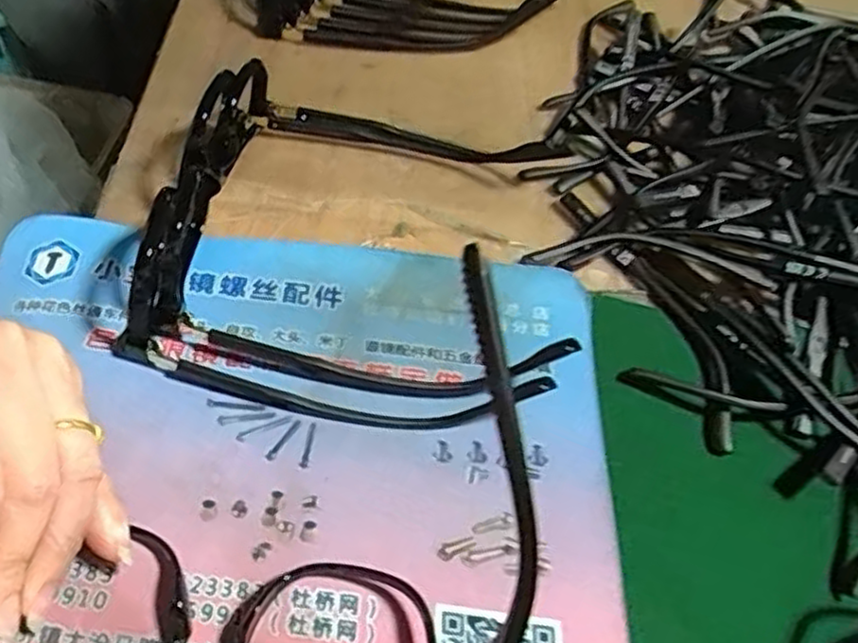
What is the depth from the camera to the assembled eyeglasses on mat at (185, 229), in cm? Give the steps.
Edge pixels: (130, 285), (488, 385)
True size across the view ~ 15.1 cm
Size in the image = sqrt((488 - 130)**2 + (385 - 285)**2) = 372 px
Focal length ~ 730 px
Depth = focal length * true size / size in the image = 730 * 15.1 / 372 = 29.6 cm
